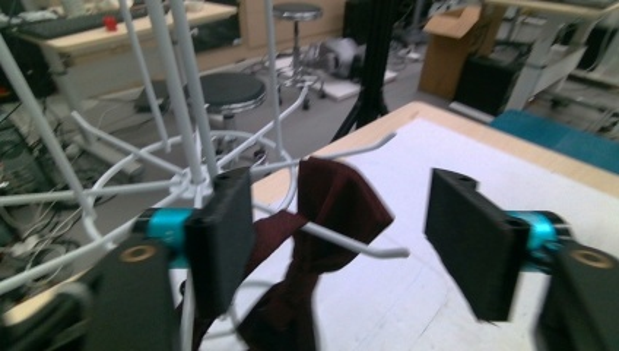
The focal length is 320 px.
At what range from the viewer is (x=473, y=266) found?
83 mm

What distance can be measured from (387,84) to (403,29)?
4.823 ft

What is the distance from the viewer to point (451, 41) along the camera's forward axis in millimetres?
2093

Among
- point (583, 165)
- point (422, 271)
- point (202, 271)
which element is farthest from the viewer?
point (583, 165)

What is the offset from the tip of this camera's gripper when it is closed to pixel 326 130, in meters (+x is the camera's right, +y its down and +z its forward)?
(0.092, -0.280, 1.830)

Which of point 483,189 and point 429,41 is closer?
point 483,189

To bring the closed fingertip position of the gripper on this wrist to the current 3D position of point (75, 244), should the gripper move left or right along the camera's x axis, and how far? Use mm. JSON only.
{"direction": "left", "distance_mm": 913}

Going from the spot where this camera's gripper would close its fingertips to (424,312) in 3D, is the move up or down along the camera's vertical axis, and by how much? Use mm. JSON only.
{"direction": "down", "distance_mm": 133}

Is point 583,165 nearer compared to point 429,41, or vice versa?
point 583,165

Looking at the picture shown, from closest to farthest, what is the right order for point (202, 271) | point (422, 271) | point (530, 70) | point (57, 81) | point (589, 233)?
point (202, 271) < point (422, 271) < point (589, 233) < point (57, 81) < point (530, 70)

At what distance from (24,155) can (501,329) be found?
1608 millimetres

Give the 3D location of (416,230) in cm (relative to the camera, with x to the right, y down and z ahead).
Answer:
(14.0, 7.2, 41.3)

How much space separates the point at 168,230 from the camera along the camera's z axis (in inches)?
2.98

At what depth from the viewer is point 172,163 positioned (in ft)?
5.461

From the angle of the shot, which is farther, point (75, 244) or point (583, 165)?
point (75, 244)

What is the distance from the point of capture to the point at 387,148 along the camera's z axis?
22.32 inches

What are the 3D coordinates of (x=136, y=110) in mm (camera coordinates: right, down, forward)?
(-1095, -411, 1992)

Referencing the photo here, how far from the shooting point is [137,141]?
5.769ft

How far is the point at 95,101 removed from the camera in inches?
82.52

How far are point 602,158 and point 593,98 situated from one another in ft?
4.534

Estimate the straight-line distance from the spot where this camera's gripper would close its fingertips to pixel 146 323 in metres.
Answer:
0.075

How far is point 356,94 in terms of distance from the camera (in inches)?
92.10

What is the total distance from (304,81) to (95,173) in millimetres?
1378

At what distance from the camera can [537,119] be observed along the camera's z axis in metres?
1.741

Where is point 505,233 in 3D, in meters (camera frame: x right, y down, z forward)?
(0.044, 0.013, 0.071)

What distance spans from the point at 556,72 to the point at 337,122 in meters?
1.393
